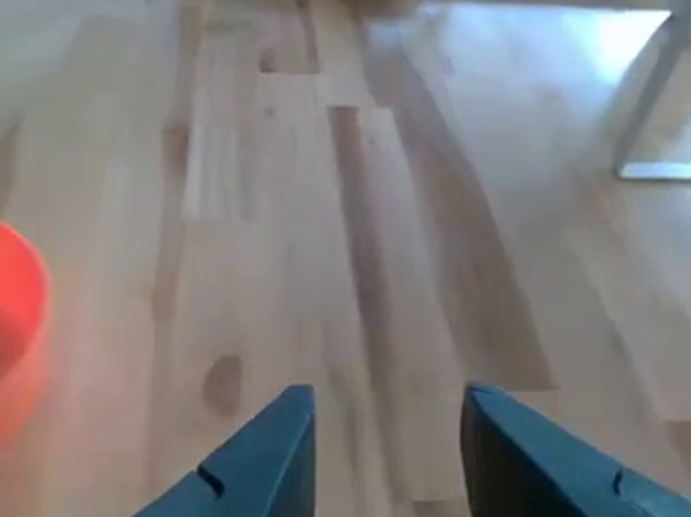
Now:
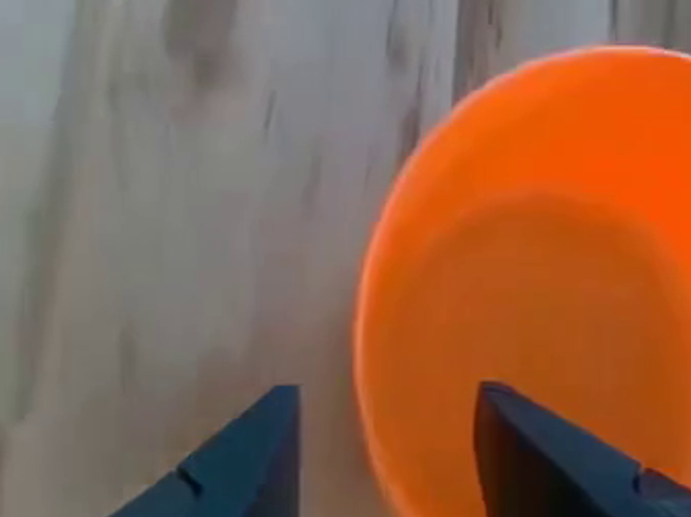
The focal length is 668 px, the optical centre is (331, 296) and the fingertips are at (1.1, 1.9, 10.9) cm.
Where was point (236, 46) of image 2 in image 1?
[242, 396]
